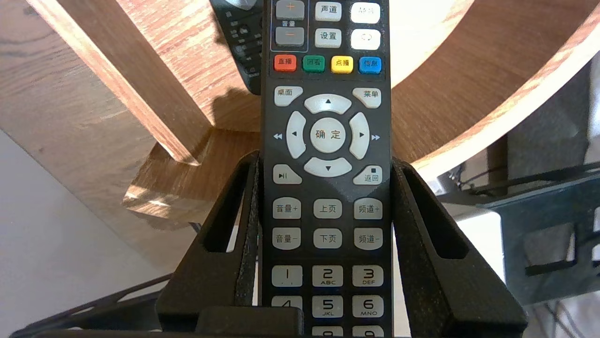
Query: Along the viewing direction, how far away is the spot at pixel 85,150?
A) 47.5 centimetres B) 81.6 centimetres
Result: B)
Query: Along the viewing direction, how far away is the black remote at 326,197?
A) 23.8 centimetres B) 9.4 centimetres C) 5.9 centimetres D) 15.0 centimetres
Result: B)
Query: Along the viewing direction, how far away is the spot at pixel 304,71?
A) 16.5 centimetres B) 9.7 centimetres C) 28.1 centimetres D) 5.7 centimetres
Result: B)
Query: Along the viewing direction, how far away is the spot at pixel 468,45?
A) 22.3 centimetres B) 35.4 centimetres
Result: A)
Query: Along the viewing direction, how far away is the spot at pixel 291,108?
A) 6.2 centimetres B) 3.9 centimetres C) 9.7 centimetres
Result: C)
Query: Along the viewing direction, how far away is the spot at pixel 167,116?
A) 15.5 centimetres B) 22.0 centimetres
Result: B)
